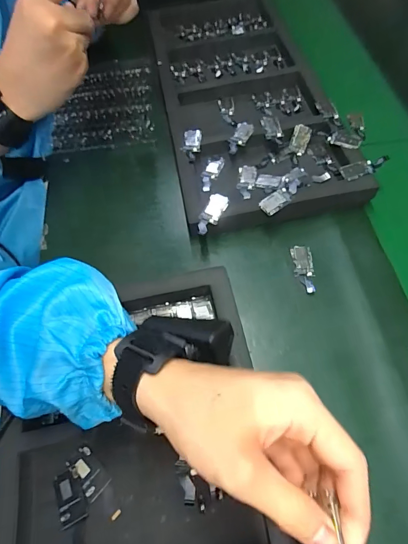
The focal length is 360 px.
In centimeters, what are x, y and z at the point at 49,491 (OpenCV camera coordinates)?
(-12.6, 17.9, 29.7)

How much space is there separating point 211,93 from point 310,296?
349mm

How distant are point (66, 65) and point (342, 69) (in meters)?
0.719

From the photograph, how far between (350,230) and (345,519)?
0.309 metres

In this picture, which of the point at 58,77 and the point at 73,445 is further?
the point at 58,77

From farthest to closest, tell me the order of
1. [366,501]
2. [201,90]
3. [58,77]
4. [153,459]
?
[201,90]
[58,77]
[153,459]
[366,501]

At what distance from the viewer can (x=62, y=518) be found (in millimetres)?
286

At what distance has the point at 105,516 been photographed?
28.7cm

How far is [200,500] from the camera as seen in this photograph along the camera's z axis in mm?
287

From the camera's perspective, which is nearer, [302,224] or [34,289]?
[34,289]

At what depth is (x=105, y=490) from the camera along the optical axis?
0.297 metres

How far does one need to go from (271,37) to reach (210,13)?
169 mm

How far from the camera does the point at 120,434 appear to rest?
0.316 meters

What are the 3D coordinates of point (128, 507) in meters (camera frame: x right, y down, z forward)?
(-0.060, 0.188, 0.291)

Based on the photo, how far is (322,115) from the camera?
0.477 meters

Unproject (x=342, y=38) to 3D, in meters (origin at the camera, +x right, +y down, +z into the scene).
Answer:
(0.309, -0.520, 0.810)

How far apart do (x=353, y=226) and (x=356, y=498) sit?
12.03 inches

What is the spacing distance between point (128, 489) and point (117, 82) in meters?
0.584

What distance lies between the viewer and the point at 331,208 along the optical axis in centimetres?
42.9

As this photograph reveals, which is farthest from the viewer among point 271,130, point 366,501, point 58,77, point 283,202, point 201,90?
point 201,90

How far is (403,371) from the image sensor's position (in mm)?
338

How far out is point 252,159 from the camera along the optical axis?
47.5cm
